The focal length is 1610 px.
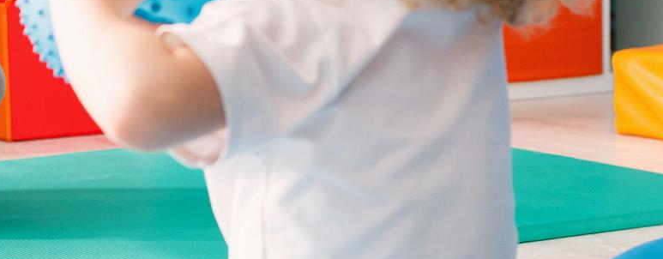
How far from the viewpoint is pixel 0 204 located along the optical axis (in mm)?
2355

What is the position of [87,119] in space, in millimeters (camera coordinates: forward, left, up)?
(3281, 498, 20)

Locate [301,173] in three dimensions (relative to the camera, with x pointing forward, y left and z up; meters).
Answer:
(0.95, 0.02, -0.03)

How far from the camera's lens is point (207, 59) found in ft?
2.87

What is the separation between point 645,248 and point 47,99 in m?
1.92

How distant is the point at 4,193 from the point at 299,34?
1.63m

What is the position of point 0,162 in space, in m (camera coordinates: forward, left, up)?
(2.78, 0.57, -0.06)

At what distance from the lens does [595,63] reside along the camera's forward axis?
4022 mm

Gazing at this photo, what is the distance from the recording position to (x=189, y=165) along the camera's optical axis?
0.99 meters

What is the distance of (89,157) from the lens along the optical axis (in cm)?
283

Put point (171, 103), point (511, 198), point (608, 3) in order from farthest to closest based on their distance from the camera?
point (608, 3) → point (511, 198) → point (171, 103)

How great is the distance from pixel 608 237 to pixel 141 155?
95cm

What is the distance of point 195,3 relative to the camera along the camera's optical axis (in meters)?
1.04

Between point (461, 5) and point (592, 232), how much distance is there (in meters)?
1.33

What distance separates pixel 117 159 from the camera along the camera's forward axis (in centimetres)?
279

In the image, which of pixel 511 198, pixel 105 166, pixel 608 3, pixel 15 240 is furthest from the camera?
pixel 608 3

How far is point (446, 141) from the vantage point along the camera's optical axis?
97cm

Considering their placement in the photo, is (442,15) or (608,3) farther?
(608,3)

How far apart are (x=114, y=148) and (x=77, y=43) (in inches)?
81.4

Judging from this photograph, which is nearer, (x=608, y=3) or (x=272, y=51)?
(x=272, y=51)

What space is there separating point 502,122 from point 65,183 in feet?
5.27

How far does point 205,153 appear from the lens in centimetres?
95

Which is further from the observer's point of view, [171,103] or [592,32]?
[592,32]
